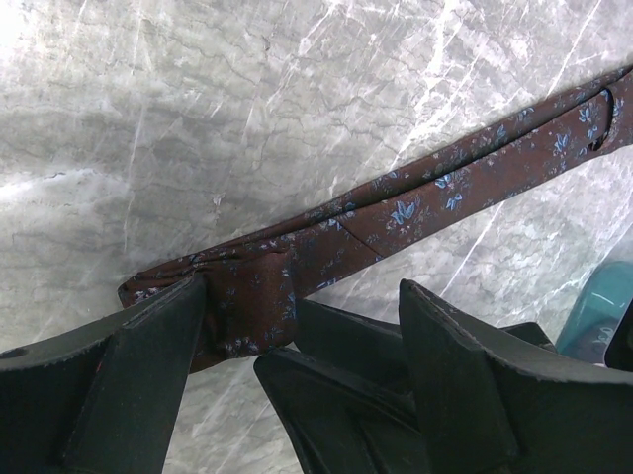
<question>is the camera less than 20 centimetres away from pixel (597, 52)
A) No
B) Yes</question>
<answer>A</answer>
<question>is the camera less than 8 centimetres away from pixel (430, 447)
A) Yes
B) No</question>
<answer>B</answer>
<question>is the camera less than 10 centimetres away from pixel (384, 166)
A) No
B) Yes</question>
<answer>A</answer>
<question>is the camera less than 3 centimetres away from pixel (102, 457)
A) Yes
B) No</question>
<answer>B</answer>
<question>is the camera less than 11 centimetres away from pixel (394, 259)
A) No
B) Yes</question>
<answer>A</answer>
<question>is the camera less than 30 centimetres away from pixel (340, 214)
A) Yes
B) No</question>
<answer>A</answer>
